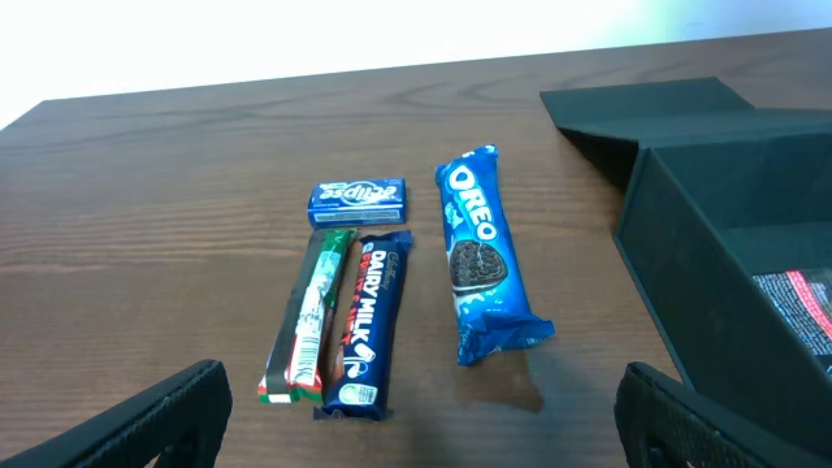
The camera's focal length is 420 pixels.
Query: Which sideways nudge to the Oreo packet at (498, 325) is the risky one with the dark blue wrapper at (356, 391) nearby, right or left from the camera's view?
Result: Left.
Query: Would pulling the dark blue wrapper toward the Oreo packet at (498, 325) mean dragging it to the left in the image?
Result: No.
